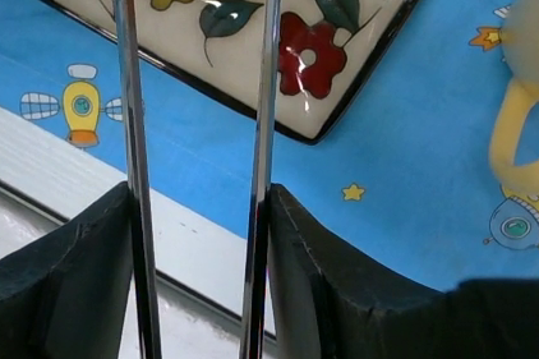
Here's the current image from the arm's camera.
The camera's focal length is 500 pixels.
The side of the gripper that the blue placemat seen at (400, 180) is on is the right.
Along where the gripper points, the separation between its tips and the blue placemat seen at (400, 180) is 7.2cm.
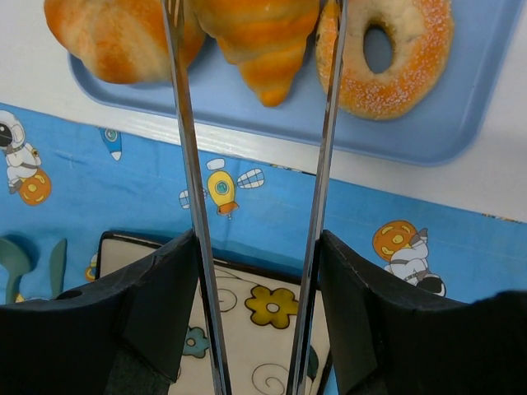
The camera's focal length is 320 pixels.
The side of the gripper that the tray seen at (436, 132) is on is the right.
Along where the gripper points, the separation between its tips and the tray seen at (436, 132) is 10.5cm.
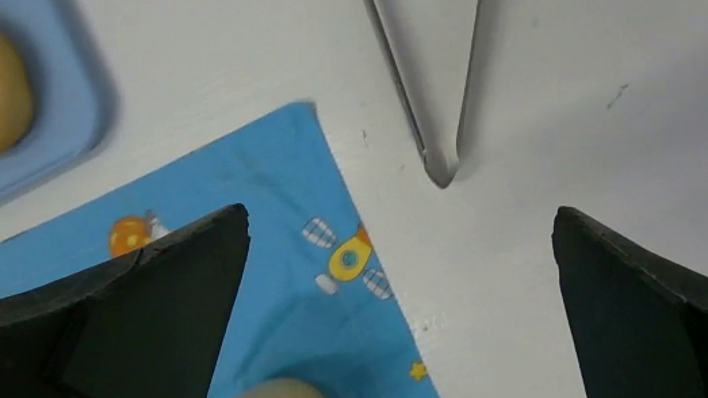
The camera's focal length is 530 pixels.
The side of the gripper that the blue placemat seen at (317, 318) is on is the left.
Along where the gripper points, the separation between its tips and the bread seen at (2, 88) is 14.9cm.
